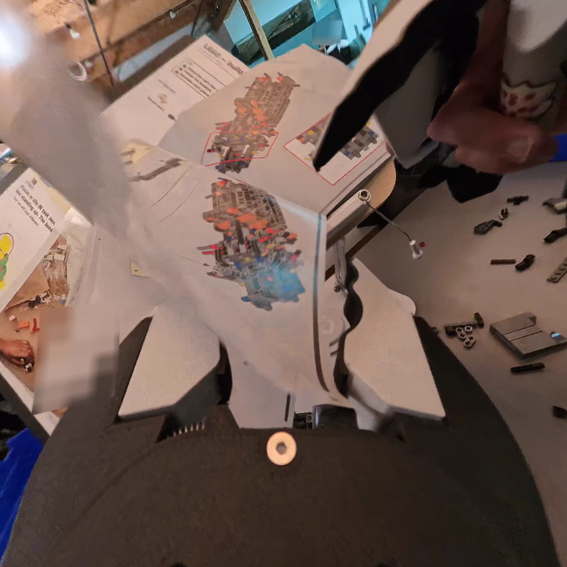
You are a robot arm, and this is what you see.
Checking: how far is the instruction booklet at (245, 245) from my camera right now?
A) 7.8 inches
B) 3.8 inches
B

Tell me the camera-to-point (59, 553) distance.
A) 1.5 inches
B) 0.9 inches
A

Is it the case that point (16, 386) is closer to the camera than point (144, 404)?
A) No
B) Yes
A

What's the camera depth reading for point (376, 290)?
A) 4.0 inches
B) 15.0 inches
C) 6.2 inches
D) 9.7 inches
A

